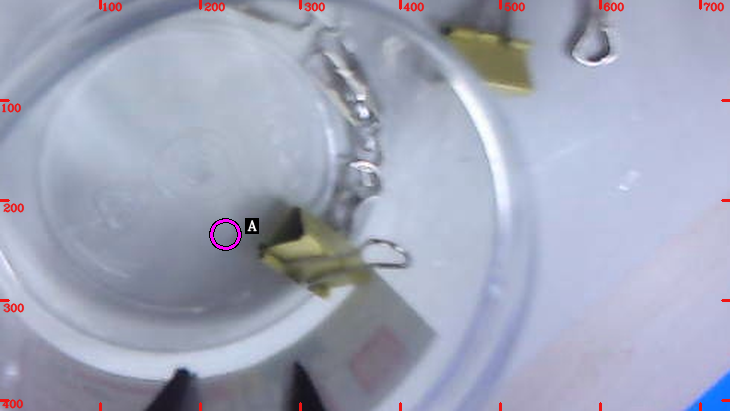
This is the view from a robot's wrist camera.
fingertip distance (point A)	3.2 inches
